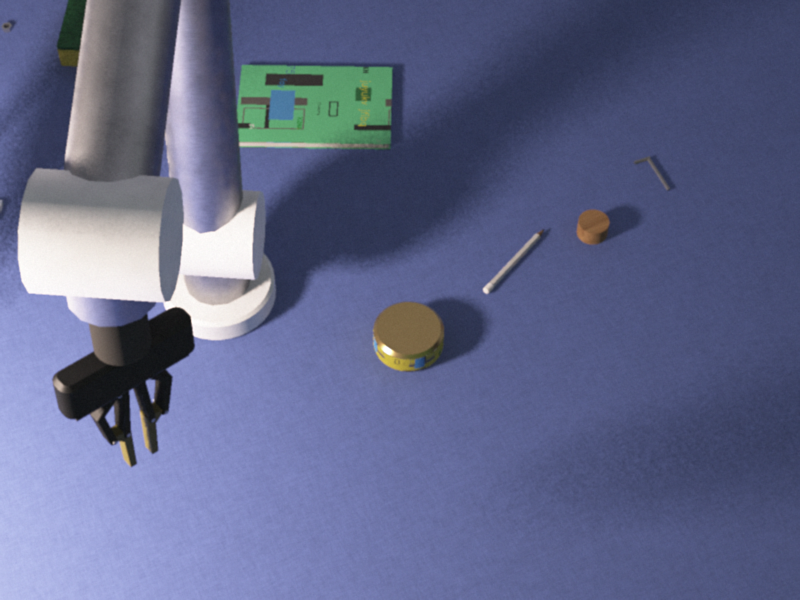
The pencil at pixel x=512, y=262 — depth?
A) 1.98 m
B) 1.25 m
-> A
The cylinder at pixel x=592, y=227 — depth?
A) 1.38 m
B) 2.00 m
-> B
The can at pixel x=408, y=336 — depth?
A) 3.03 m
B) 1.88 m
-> B
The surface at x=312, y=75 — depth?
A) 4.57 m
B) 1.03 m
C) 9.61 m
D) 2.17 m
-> D
